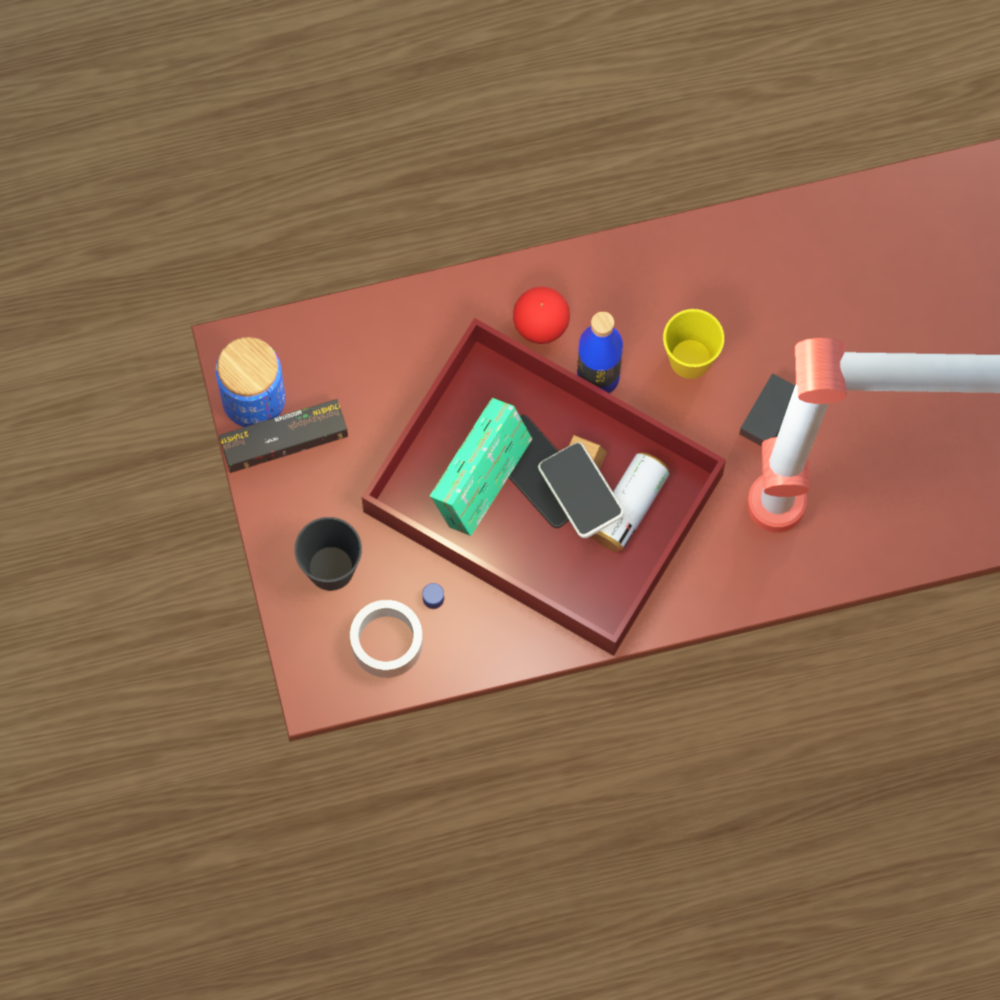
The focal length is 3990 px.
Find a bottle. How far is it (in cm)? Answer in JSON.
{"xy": [600, 353], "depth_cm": 539.4}
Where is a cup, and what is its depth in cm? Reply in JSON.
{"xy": [693, 342], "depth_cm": 556.6}
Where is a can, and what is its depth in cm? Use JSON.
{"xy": [633, 499], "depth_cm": 544.8}
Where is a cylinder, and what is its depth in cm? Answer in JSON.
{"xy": [433, 596], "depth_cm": 543.6}
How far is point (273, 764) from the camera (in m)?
6.333
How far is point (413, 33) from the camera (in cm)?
668.5
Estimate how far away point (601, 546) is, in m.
5.484
